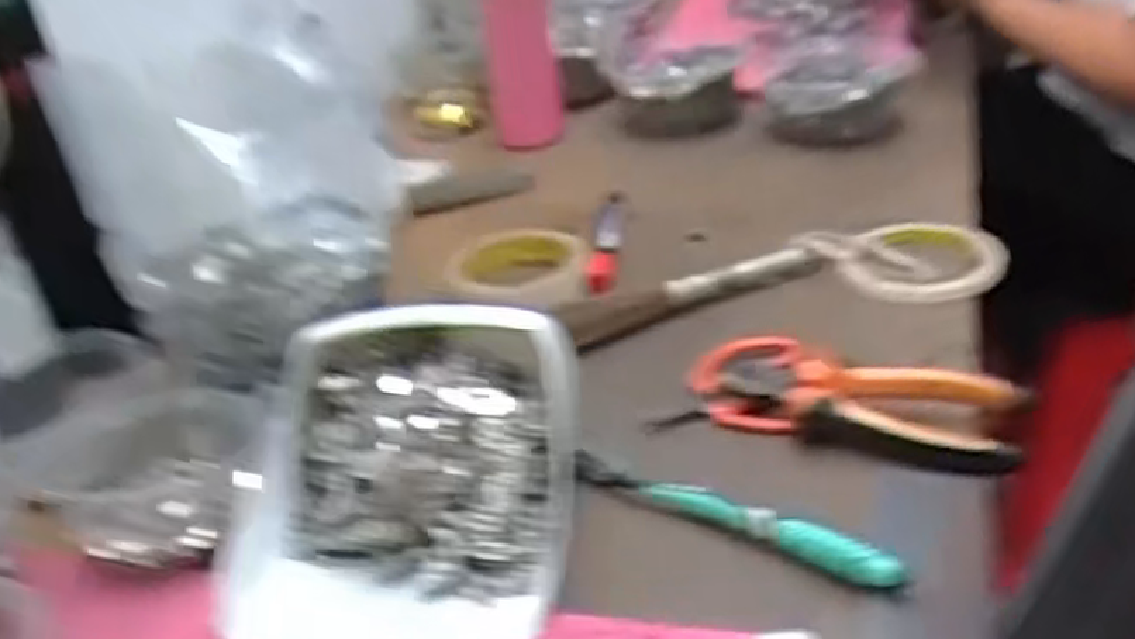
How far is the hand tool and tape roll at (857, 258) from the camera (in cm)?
71.1
